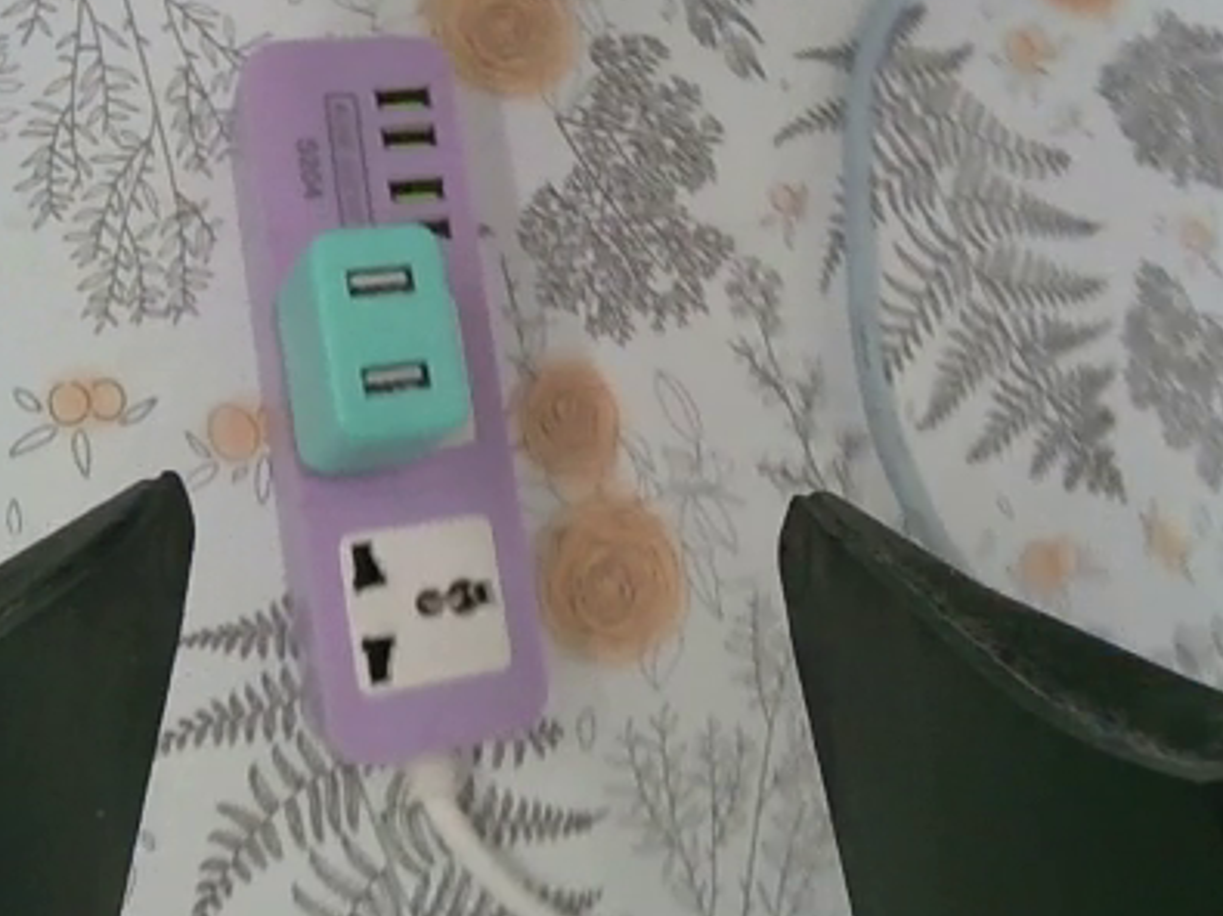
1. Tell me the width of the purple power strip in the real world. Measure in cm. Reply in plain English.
Roughly 5.1 centimetres.
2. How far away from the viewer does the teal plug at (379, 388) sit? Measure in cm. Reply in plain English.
It's roughly 21.7 centimetres from the lens.
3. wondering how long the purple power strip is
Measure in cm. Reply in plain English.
My estimate is 15.7 centimetres.
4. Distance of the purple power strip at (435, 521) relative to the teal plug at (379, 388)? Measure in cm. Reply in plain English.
Roughly 5.5 centimetres.
